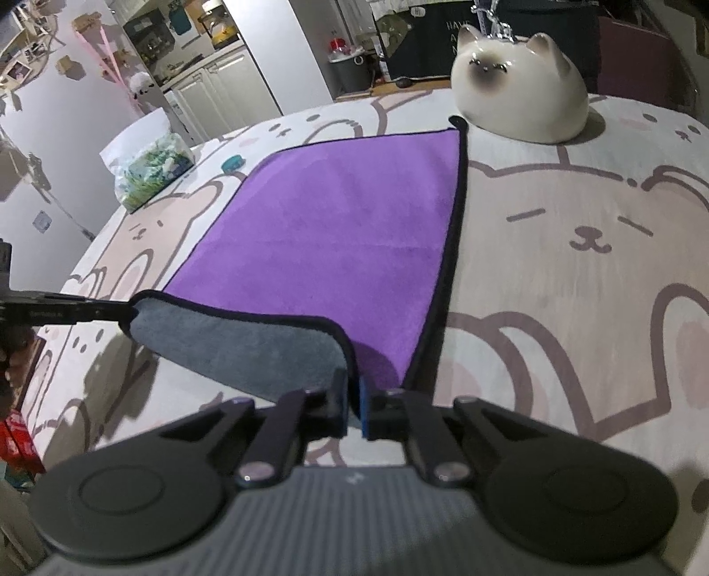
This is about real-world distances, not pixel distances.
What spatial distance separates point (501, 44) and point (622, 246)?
0.24m

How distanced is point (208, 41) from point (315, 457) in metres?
3.16

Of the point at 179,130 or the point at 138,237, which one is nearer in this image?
the point at 138,237

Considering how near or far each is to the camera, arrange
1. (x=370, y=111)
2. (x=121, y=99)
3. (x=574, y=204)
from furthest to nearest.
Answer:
(x=121, y=99)
(x=370, y=111)
(x=574, y=204)

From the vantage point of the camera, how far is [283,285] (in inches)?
10.72

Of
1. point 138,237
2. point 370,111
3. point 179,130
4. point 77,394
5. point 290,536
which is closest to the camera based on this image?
point 290,536

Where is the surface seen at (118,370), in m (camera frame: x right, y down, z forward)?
(-0.264, 0.078, 0.295)

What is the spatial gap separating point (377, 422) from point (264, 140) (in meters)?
0.55

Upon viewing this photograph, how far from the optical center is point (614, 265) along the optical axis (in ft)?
0.60

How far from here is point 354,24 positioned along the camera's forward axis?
172.3 centimetres

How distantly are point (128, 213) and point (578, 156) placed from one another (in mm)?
799

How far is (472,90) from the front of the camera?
29.4 cm

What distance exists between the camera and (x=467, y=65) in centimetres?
28.2

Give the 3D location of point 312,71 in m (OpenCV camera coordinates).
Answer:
(-0.271, -1.486, 1.744)

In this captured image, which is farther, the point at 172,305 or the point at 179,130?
the point at 179,130

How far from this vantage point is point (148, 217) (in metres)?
0.51

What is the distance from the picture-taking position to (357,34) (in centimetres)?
178.1

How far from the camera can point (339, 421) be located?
0.09 metres

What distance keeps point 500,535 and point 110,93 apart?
53.00 inches

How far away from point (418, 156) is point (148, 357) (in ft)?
1.15

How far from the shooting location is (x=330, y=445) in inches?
7.38

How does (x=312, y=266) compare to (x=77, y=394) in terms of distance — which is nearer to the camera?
(x=312, y=266)

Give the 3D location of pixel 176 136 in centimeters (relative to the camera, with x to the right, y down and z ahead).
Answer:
(-36.3, -33.8, 54.1)
